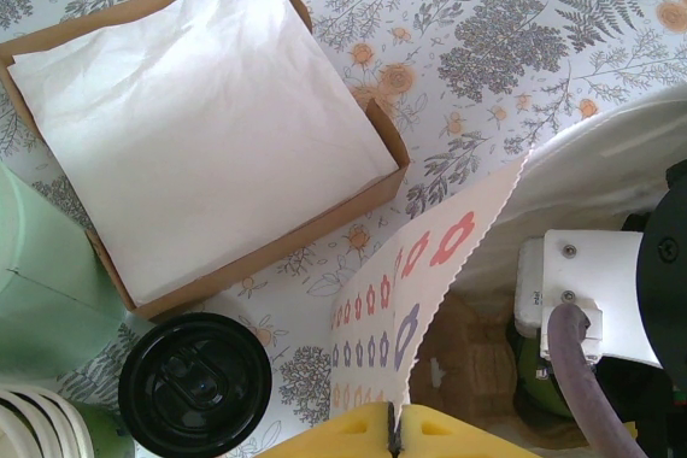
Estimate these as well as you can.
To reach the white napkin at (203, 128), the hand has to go left.
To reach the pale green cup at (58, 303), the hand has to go left.
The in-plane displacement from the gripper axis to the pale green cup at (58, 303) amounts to 17.1 centimeters left and 5.5 centimeters down.
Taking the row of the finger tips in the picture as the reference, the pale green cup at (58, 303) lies above it.
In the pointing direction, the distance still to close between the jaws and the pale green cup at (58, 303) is 13.6 centimeters.
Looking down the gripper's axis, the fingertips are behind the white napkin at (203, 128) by 26.7 centimeters.
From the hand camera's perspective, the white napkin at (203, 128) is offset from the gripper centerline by 0.9 centimeters up.
